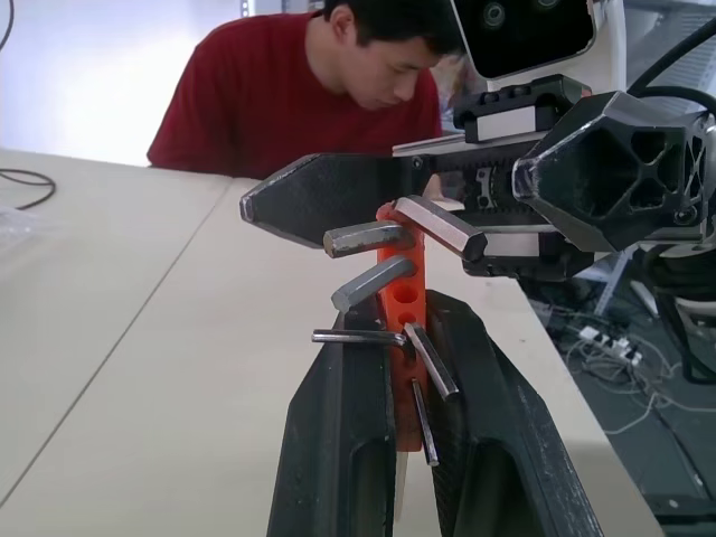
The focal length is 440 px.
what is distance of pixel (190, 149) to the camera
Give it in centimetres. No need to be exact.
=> about 78 cm
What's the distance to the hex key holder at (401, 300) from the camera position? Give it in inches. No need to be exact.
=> about 3 in
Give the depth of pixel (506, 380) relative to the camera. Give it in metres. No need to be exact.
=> about 0.07 m
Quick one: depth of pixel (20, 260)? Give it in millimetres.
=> about 424 mm
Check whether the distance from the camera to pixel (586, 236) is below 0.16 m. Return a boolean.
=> true
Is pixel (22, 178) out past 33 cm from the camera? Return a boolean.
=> true
